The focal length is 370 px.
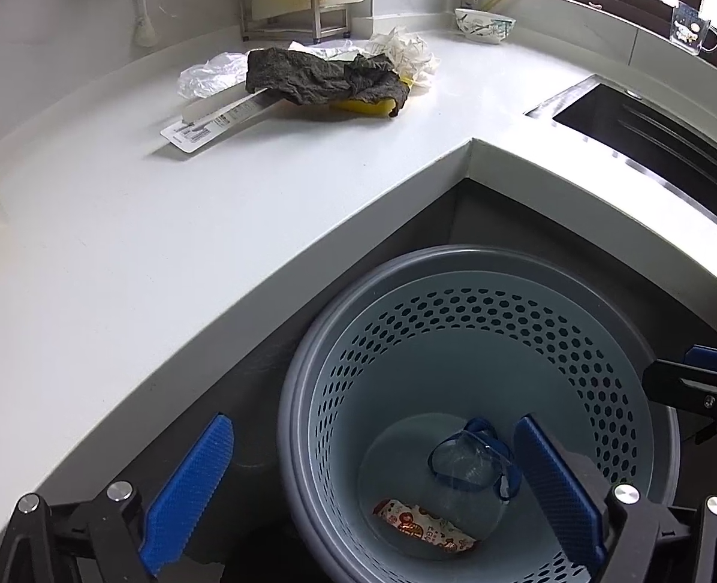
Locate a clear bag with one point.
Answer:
(208, 77)

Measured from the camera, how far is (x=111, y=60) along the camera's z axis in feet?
1.397

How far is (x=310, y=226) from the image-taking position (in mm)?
183

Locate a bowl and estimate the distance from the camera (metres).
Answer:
(485, 24), 0.508 metres

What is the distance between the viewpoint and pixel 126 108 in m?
0.369

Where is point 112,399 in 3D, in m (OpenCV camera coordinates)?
(-0.101, 0.042, 0.121)

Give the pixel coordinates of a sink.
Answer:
(674, 145)

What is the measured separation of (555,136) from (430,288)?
7.02 inches

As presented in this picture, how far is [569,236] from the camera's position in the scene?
247 mm

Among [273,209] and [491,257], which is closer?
[273,209]

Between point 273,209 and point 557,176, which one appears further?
point 557,176

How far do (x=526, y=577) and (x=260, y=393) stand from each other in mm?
237

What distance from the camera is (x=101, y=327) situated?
0.473 ft

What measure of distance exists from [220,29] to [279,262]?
2.192 feet

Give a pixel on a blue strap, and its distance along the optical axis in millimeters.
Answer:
(481, 427), 408 millimeters

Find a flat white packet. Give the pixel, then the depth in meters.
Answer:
(211, 120), 0.259 meters

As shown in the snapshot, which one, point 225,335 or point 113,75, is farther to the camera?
point 113,75

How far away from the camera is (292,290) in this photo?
0.181m

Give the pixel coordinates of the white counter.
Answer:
(104, 246)

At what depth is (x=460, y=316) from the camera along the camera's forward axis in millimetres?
312

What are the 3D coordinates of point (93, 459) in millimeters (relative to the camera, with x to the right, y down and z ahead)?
(-117, 70, 116)

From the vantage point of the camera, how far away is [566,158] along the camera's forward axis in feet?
0.793

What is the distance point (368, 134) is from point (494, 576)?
359 millimetres
